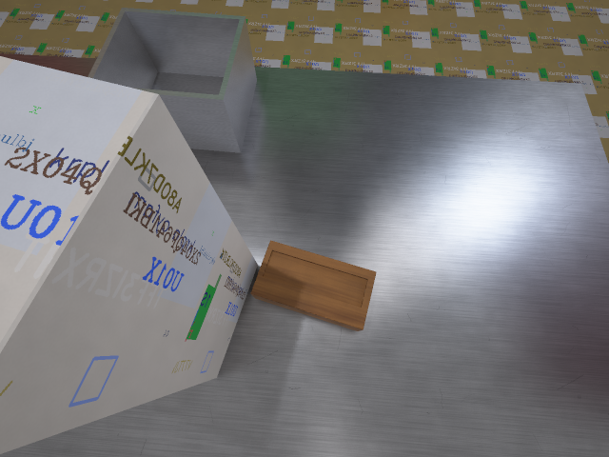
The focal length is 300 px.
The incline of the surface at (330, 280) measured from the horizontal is 0°.
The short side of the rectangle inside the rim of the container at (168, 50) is 106 mm.
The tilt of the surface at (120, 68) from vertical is 0°.
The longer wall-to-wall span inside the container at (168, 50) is 128 mm.
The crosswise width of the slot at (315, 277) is 27 mm.
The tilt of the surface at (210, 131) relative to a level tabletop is 90°.
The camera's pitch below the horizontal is 69°.
